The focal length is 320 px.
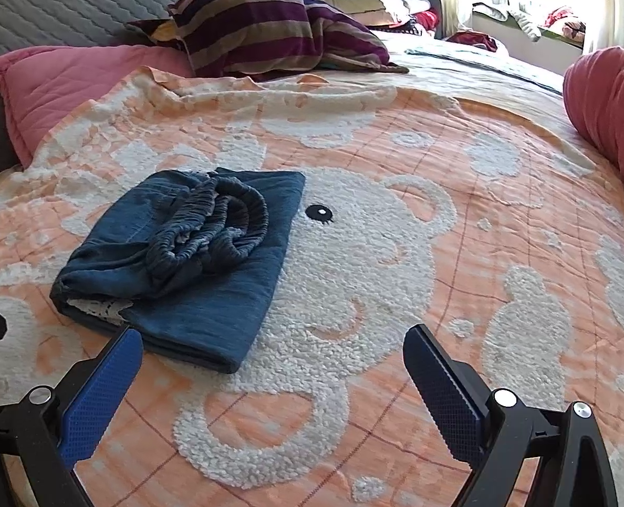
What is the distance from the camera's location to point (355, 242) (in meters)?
0.302

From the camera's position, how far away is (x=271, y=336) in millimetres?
225

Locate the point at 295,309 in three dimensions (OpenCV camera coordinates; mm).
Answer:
(-12, 42, 245)

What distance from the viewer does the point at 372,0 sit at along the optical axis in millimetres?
1367

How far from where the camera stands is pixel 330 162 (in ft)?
1.339

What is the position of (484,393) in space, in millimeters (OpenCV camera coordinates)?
(48, 38, 73)

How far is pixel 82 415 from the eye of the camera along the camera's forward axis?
2.33 inches

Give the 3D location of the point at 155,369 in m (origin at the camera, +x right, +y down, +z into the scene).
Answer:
(-0.109, 0.084, 0.200)

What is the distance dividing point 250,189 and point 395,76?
25.53 inches

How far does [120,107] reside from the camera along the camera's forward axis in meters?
0.509

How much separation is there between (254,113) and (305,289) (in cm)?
39.5

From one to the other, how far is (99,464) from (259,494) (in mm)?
104

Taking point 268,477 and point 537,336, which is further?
point 537,336

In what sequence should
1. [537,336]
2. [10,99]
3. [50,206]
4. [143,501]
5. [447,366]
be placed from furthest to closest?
[10,99], [50,206], [537,336], [143,501], [447,366]

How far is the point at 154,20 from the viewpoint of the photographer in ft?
2.151

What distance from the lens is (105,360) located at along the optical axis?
3.06 inches

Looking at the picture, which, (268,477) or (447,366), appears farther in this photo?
(268,477)

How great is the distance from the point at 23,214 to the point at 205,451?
0.441 m

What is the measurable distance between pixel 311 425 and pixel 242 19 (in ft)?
2.529

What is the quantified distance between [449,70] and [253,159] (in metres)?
0.781

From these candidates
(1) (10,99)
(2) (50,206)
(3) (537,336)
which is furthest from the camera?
(1) (10,99)

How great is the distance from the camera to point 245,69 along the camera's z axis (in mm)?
640

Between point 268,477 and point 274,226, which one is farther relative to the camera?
point 274,226
